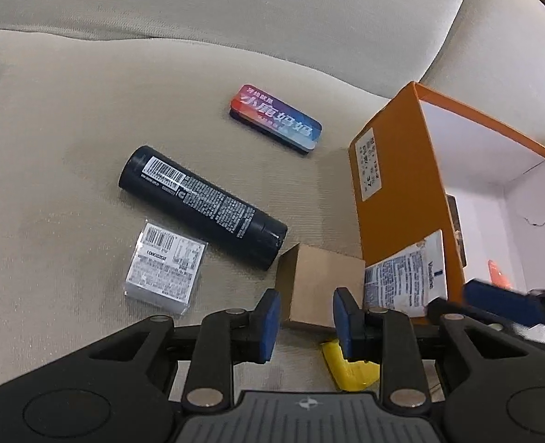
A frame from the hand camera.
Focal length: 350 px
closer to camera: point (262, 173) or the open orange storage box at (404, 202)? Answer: open orange storage box at (404, 202)
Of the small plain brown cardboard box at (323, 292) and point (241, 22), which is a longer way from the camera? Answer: point (241, 22)
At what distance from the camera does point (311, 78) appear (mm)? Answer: 394
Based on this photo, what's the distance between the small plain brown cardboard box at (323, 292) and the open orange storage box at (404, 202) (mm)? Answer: 94
